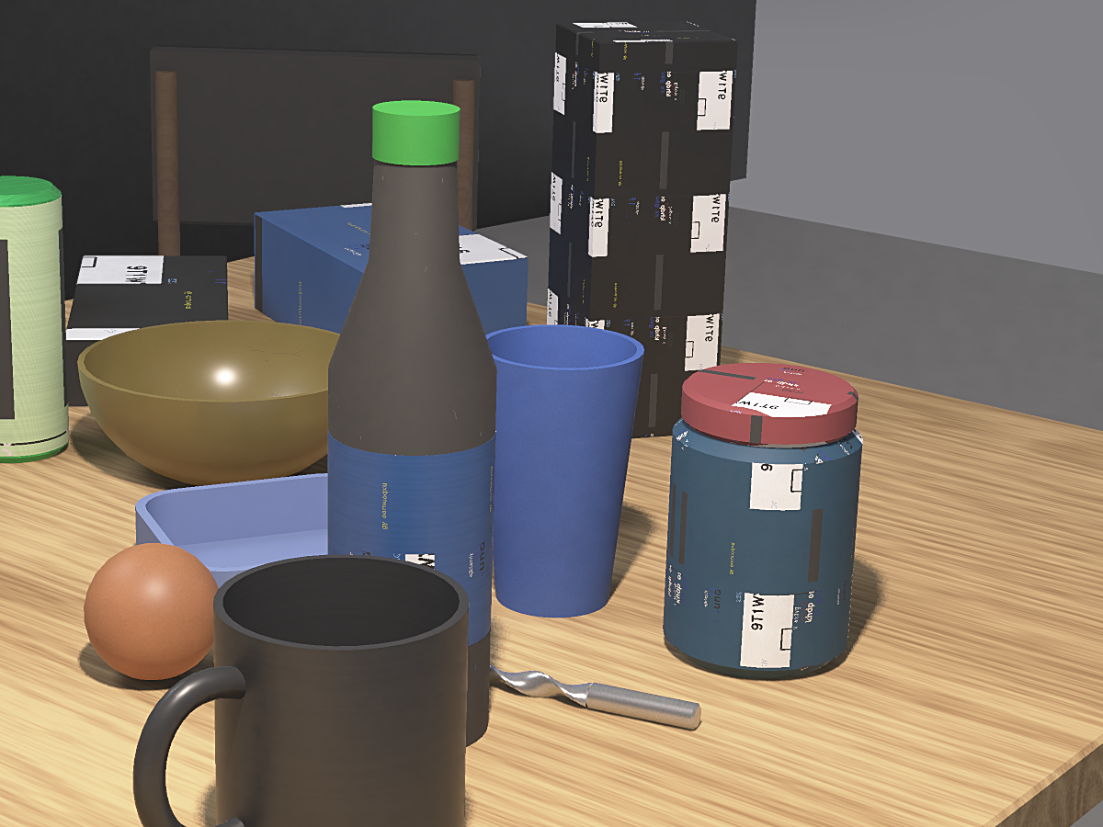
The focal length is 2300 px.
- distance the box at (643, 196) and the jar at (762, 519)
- 31.7 centimetres
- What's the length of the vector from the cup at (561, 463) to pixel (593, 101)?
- 27.3 centimetres
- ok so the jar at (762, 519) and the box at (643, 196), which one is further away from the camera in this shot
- The box
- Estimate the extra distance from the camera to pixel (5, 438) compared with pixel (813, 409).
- 24.4 centimetres
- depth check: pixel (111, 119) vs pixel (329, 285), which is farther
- Pixel (111, 119)
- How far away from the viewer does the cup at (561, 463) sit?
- 93.5 centimetres
